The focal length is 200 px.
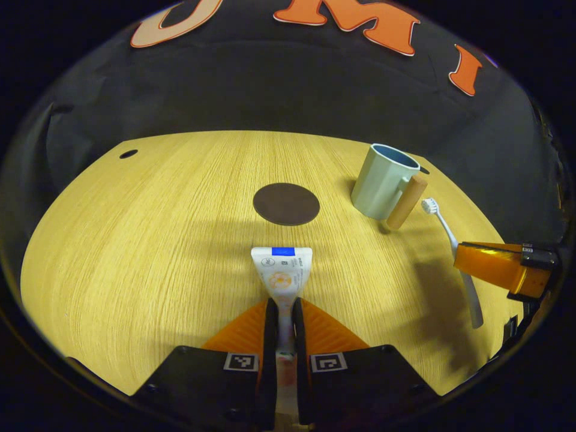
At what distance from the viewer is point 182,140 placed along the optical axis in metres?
0.411

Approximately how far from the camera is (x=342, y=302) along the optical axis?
0.171 m

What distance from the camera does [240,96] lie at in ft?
1.236

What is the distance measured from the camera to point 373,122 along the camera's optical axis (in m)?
0.452

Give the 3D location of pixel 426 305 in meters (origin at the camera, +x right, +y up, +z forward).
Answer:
(0.174, -0.125, 0.167)

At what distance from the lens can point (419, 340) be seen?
132 mm

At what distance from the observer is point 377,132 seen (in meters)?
0.485

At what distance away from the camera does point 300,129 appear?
0.482 metres

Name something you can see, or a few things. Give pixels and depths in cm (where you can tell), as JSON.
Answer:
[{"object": "black cloth wall", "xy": [260, 84], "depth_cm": 35.1}, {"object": "cup", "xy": [383, 180], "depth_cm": 22.4}, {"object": "light wooden table", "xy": [152, 240], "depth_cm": 19.4}, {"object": "round brown coaster", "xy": [285, 204], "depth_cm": 26.9}, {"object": "toothbrush", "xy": [449, 234]}, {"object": "toothpaste", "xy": [282, 270]}]

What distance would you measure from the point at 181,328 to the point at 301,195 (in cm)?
25.0

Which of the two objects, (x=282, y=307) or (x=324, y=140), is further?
(x=324, y=140)

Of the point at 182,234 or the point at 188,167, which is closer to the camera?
the point at 182,234

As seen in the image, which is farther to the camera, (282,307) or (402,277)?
(402,277)

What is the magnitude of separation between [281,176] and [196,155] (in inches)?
7.76

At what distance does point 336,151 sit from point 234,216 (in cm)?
33.1

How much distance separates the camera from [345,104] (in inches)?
16.11

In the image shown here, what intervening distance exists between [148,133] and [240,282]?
0.565 metres

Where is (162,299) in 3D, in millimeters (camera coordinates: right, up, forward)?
(-125, -94, 145)
